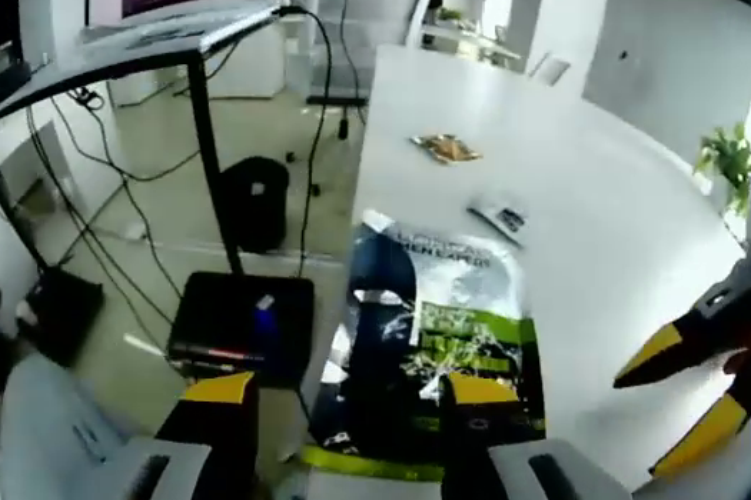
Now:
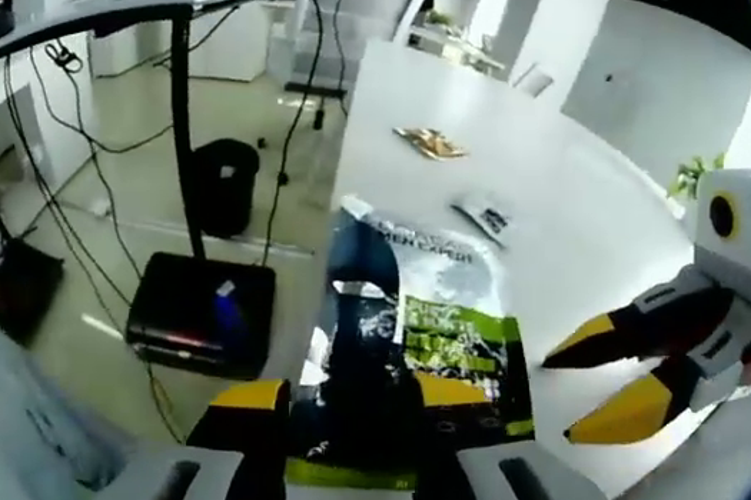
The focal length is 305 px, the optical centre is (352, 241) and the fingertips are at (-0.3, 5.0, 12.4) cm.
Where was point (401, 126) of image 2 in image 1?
[416, 134]
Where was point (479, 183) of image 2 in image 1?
[495, 183]
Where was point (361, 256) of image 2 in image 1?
[380, 266]
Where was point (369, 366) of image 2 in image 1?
[386, 366]
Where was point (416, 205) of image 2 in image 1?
[434, 212]
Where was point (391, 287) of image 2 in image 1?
[408, 294]
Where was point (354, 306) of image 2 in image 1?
[373, 312]
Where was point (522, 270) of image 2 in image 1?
[542, 270]
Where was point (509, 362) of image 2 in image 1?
[524, 362]
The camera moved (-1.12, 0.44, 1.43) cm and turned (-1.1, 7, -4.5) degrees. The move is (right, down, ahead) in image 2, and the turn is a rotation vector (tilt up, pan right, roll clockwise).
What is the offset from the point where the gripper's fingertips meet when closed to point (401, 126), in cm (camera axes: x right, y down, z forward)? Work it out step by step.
In image 1: (416, 134)
Lens distortion: too large to triangulate
Depth by eye ~ 31.8 cm
Right of the camera ~ 5.4 cm
Down from the camera ~ -12.8 cm
Offset = (right, down, depth) - fingertips = (5.4, -12.8, 31.8) - (-0.3, 5.0, 12.4) = (5.7, -17.8, 19.4) cm
Between the fingers? no
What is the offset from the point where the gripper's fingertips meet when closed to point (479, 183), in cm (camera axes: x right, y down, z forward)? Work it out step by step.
In image 1: (495, 183)
Lens distortion: too large to triangulate
Depth by eye ~ 26.9 cm
Right of the camera ~ 12.2 cm
Down from the camera ~ -5.5 cm
Offset = (right, down, depth) - fingertips = (12.2, -5.5, 26.9) - (-0.3, 5.0, 12.4) = (12.5, -10.5, 14.5) cm
Between the fingers? no
